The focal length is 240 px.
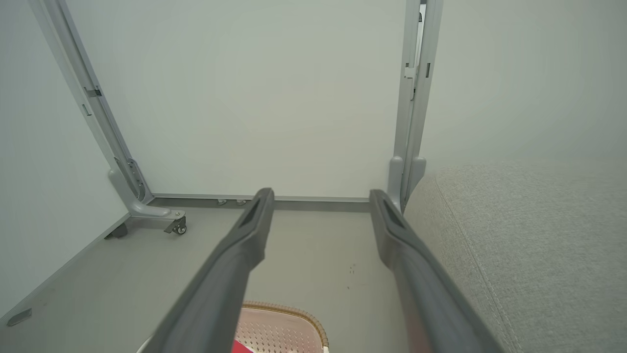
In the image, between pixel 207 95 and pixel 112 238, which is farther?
pixel 112 238

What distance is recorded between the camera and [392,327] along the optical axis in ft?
1.73

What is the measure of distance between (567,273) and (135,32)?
40.40 inches

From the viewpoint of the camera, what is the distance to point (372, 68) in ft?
2.09

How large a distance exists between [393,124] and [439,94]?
14.2 centimetres

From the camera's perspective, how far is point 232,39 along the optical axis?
2.134 feet

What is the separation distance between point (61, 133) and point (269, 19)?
65.5 centimetres

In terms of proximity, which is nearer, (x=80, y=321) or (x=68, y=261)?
(x=80, y=321)

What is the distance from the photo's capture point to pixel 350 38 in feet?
2.00

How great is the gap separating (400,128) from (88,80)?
3.278ft

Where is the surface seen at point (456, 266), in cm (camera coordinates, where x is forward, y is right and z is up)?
(29.8, 18.3, -11.4)

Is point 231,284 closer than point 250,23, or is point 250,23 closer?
point 231,284

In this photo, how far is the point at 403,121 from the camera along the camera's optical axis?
2.274 ft

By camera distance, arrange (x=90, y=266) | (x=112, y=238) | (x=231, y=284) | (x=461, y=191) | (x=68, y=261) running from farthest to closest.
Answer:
(x=112, y=238)
(x=90, y=266)
(x=68, y=261)
(x=461, y=191)
(x=231, y=284)

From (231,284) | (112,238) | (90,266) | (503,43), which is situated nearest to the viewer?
(231,284)

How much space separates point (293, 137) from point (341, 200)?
0.28 meters

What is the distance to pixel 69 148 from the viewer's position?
664 mm

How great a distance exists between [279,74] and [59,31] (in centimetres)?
65.3

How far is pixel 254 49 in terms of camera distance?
0.66 metres

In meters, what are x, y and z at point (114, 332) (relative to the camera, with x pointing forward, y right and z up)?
(0.570, -0.487, -0.387)

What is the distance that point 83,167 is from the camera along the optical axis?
70.1cm

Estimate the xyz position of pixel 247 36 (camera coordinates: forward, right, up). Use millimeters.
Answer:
(642, -175, 378)

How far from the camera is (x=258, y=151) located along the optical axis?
81.0 centimetres
